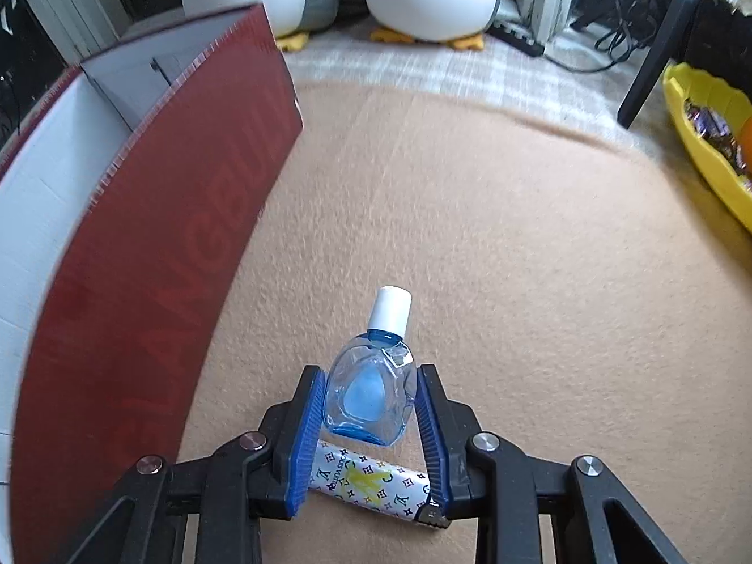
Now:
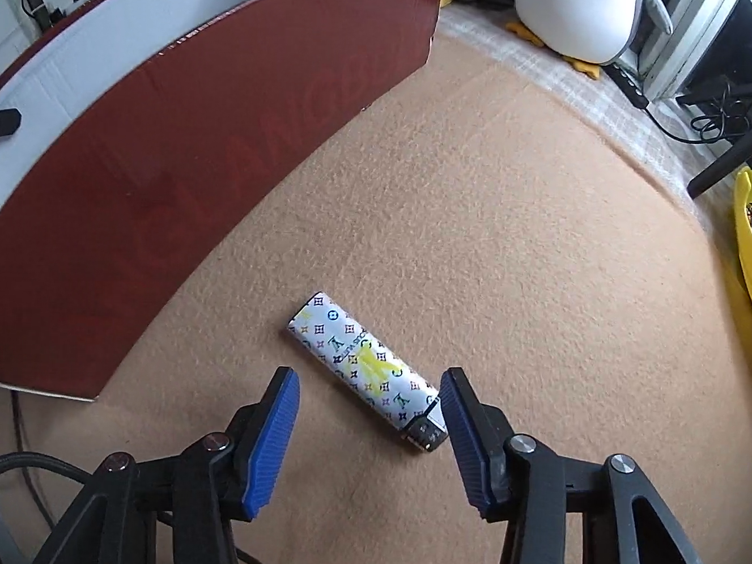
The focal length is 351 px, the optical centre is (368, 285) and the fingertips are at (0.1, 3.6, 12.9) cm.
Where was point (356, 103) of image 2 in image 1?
[248, 217]
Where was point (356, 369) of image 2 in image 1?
[351, 489]
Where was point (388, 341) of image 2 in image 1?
[368, 454]
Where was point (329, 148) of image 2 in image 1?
[243, 276]
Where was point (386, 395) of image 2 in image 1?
[386, 500]
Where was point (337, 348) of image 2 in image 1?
[326, 477]
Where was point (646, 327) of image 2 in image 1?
[626, 305]
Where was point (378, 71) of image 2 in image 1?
[252, 172]
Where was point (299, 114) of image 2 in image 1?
[192, 268]
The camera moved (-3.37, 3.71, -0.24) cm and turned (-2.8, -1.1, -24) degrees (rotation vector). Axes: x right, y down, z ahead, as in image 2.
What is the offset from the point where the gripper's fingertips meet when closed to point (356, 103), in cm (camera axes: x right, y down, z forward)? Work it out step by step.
In image 1: (248, 217)
Lens distortion: large, but it has little effect on this depth
Without the rotation = (248, 217) rotated by (2.8, 1.1, 24) degrees = (295, 158)
Disparity in x = 295 - 356 = -61 px
Pixels from centre = 295 - 368 = -73 px
Depth = (focal length * move right - pixels from centre * move ahead) / disparity = (351 * (-3.37) - (-73) * (-0.24)) / (-61) = (-1182.87 - 17.52) / (-61) = -1200.39 / (-61) = 19.7 cm
Right of the camera ≈ -0.8 cm
Down from the camera ≈ -11.3 cm
From the fingertips = (right, down, depth) - fingertips = (-0.8, -11.3, 19.7) - (0.1, 3.6, 12.9) = (-0.9, -14.9, 6.8) cm
Is that point where the fingertips would close? no
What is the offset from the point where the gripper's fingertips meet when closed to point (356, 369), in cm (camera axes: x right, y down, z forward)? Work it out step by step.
In image 1: (351, 489)
Lens distortion: too large to triangulate
Depth ≈ 13.8 cm
Right of the camera = (x - centre x) * depth / focal length = (356 - 368) * 13.8 / 351 = -0.5 cm
Down from the camera = (y - centre y) * depth / focal length = (369 - 285) * 13.8 / 351 = 3.3 cm
From the fingertips = (right, down, depth) - fingertips = (-0.5, 3.3, 13.8) - (0.1, 3.6, 12.9) = (-0.6, -0.3, 0.9) cm
Is that point where the fingertips would close? maybe
